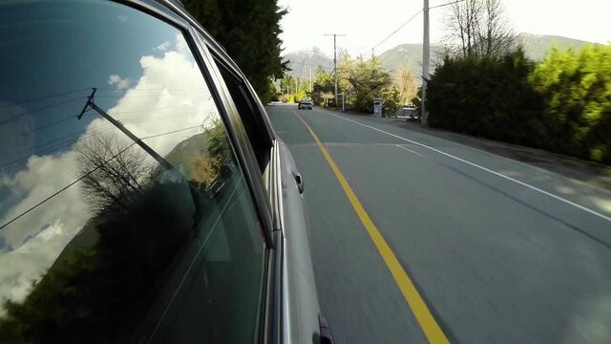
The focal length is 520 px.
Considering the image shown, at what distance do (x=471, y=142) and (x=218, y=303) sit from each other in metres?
18.9

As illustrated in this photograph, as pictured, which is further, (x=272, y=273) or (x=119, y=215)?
(x=272, y=273)

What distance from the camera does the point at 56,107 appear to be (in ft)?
3.08

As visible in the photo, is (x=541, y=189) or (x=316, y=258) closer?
(x=316, y=258)

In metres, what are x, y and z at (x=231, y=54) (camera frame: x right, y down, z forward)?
(-3.13, -4.95, 21.94)

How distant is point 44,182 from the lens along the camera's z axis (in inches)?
33.9

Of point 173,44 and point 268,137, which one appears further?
point 268,137

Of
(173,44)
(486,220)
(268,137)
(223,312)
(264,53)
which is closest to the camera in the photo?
(223,312)

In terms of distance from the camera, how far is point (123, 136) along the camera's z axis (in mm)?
1134

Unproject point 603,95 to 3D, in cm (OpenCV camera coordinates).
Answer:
(754, -194, 1309)

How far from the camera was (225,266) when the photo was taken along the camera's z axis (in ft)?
4.92

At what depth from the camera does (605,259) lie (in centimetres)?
543

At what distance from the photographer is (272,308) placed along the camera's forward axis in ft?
4.79

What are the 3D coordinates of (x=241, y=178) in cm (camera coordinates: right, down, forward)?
(-25, 2, 202)

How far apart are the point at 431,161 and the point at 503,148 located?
565cm

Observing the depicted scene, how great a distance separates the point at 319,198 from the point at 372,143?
8.88 meters

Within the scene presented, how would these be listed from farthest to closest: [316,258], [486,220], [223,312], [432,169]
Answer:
[432,169]
[486,220]
[316,258]
[223,312]

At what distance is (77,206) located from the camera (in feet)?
3.04

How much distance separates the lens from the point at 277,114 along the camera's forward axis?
45.8m

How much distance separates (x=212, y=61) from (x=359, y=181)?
7756 millimetres

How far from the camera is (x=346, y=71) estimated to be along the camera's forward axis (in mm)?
72188

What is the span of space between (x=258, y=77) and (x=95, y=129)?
30444 millimetres

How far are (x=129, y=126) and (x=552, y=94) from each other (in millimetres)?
16602
